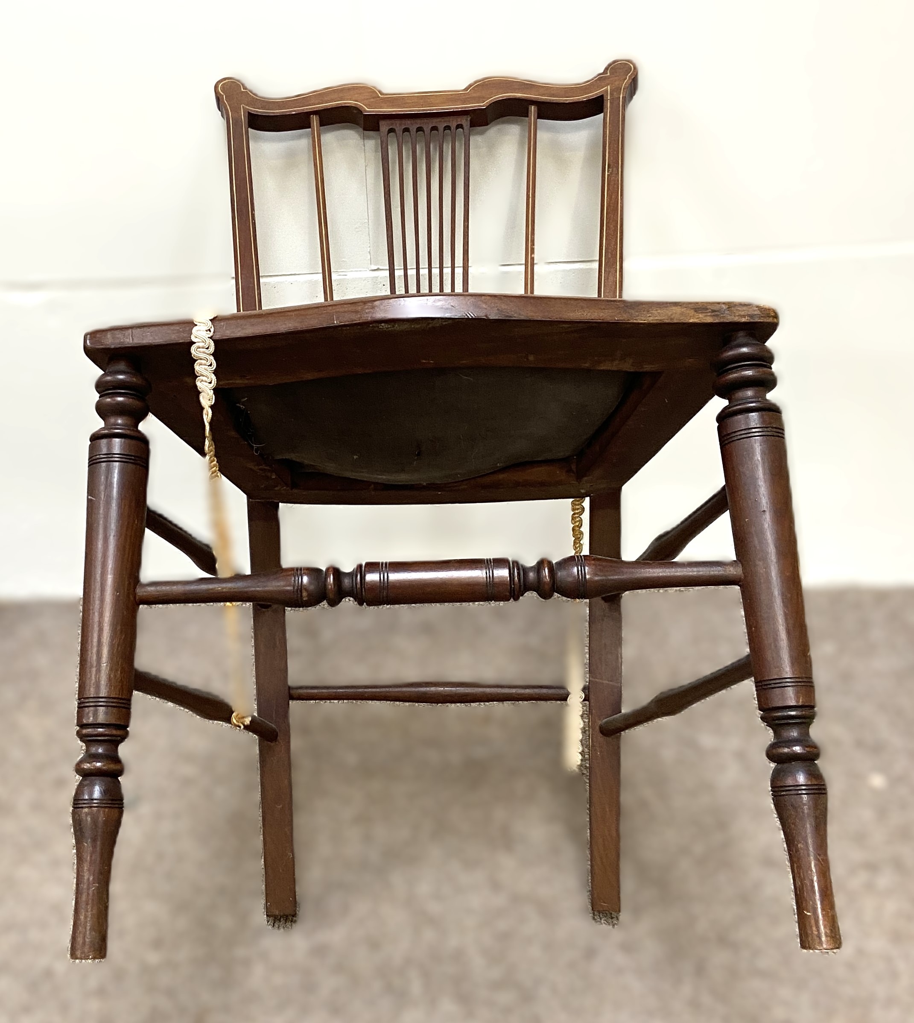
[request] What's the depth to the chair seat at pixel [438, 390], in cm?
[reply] 85.2 centimeters.
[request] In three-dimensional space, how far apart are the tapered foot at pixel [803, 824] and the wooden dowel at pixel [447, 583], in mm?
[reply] 258 millimeters.
